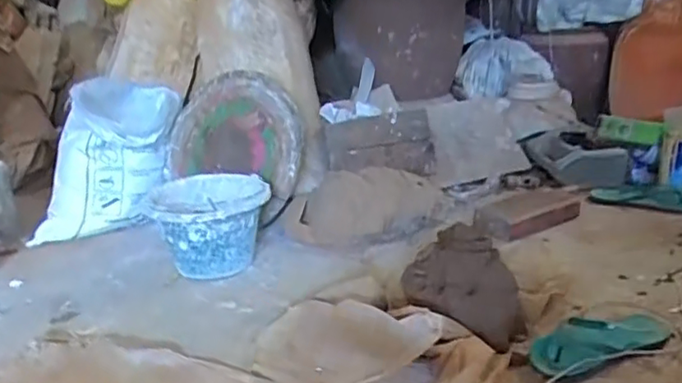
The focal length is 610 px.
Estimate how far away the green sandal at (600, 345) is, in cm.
95.9
